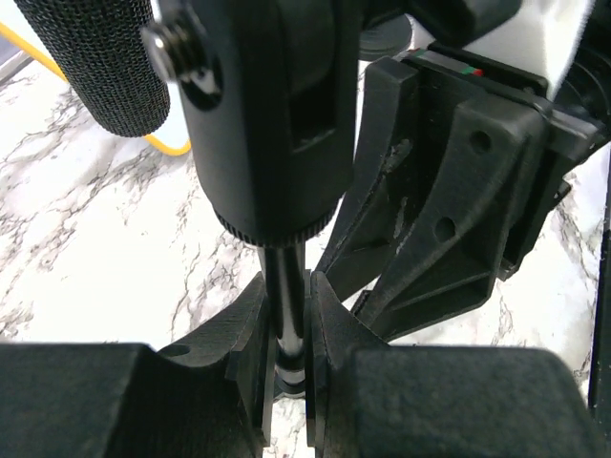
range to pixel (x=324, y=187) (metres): 0.07
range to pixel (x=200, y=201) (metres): 0.38
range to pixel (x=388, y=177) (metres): 0.16
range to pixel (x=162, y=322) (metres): 0.32
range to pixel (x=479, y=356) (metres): 0.03
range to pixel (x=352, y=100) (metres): 0.07
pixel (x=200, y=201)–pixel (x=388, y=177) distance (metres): 0.27
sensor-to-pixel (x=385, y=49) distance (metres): 0.49
